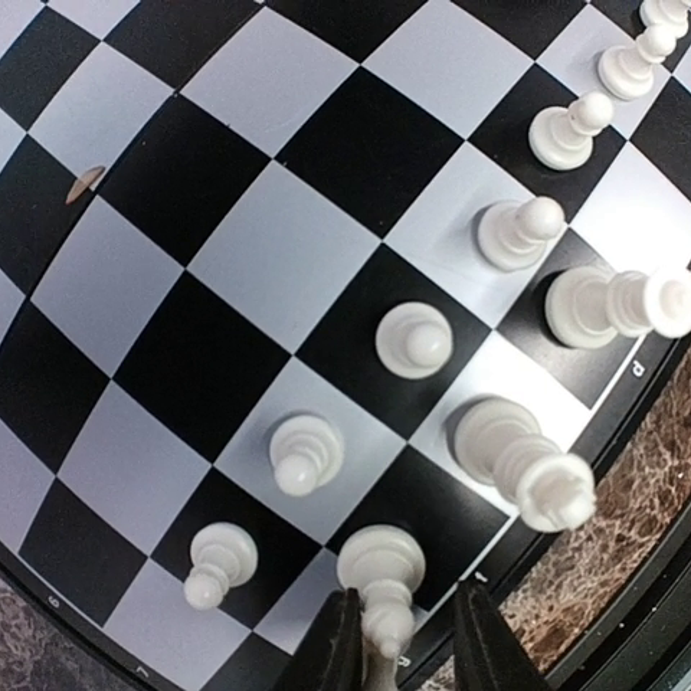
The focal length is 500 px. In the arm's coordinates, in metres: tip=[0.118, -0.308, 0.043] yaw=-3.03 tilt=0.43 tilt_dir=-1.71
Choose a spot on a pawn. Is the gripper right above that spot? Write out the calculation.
Pawn: pixel (225, 553)
Spot straight below the gripper: (408, 609)
Gap right in the picture ≈ -0.039 m
Gap up in the picture ≈ 0.009 m
Picture right, in the arm's axes = (cos(yaw), sin(yaw)) = (cos(-3.03), sin(-3.03)) = (-0.994, -0.111)
Picture up, in the arm's axes = (-sin(yaw), cos(yaw)) = (0.111, -0.994)
Move = gap right × picture right + gap up × picture up = -0.039 × (-0.994, -0.111) + 0.009 × (0.111, -0.994) = (0.040, -0.005) m
New position = tip + move = (0.118, -0.308) + (0.040, -0.005) = (0.158, -0.313) m
Distance to move = √(0.040² + (-0.005)²) = 0.040 m
Lined up (within 0.02 m)? 0.040 ≥ 0.02, so no
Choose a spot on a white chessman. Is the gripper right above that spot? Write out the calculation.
White chessman: pixel (563, 133)
Spot straight below the gripper: (408, 609)
Gap right in the picture ≈ 0.039 m
Gap up in the picture ≈ 0.101 m
Picture right, in the arm's axes = (cos(yaw), sin(yaw)) = (cos(-3.03), sin(-3.03)) = (-0.994, -0.111)
Picture up, in the arm's axes = (-sin(yaw), cos(yaw)) = (0.111, -0.994)
Move = gap right × picture right + gap up × picture up = 0.039 × (-0.994, -0.111) + 0.101 × (0.111, -0.994) = (-0.028, -0.105) m
New position = tip + move = (0.118, -0.308) + (-0.028, -0.105) = (0.090, -0.413) m
Distance to move = √((-0.028)² + (-0.105)²) = 0.109 m
Lined up (within 0.02 m)? 0.109 ≥ 0.02, so no
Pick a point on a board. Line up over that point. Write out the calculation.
Board: pixel (298, 157)
Spot straight below the gripper: (408, 609)
Gap right in the picture ≈ -0.021 m
Gap up in the picture ≈ 0.097 m
Picture right, in the arm's axes = (cos(yaw), sin(yaw)) = (cos(-3.03), sin(-3.03)) = (-0.994, -0.111)
Picture up, in the arm's axes = (-sin(yaw), cos(yaw)) = (0.111, -0.994)
Move = gap right × picture right + gap up × picture up = -0.021 × (-0.994, -0.111) + 0.097 × (0.111, -0.994) = (0.032, -0.094) m
New position = tip + move = (0.118, -0.308) + (0.032, -0.094) = (0.150, -0.402) m
Distance to move = √(0.032² + (-0.094)²) = 0.099 m
Lined up already (within 0.02 m)? 0.099 ≥ 0.02, so no
